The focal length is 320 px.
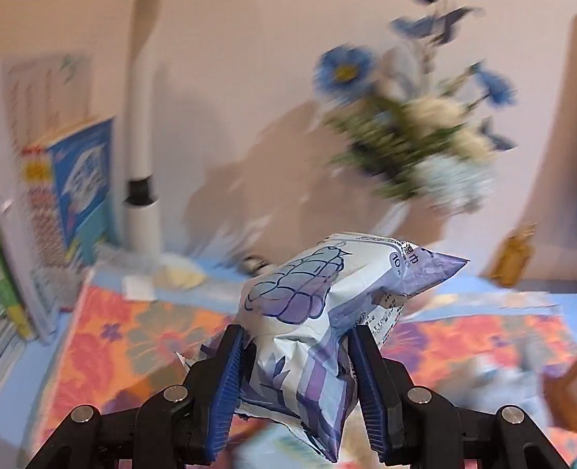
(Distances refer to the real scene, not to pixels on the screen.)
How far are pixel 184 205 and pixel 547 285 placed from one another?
74.5cm

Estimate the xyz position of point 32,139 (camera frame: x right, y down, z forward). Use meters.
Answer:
(-0.255, -0.098, 0.235)

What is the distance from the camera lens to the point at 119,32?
0.996ft

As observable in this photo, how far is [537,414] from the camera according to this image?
0.658ft

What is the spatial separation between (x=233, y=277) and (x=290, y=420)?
0.340m

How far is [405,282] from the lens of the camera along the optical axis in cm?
12.8

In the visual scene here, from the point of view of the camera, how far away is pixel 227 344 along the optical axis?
0.095 m

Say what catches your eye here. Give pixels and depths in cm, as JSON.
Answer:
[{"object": "crumpled purple-and-white tissue pack", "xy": [320, 315], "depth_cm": 10.2}, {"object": "white desk lamp", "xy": [143, 111], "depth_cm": 30.5}, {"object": "orange floral mat", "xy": [117, 346], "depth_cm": 27.9}]

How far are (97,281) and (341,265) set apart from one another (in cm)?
31.4

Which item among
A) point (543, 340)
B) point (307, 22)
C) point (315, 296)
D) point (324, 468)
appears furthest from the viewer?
point (543, 340)

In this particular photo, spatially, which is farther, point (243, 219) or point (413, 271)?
point (243, 219)

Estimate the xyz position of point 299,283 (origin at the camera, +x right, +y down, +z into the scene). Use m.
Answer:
(0.004, 0.018, 0.115)

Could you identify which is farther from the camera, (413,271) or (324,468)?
(324,468)

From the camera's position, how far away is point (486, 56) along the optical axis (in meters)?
0.340

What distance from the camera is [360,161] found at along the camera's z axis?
34.9 centimetres

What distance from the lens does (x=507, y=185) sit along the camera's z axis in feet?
1.452

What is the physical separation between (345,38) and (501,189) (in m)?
0.344

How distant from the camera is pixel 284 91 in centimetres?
36.8
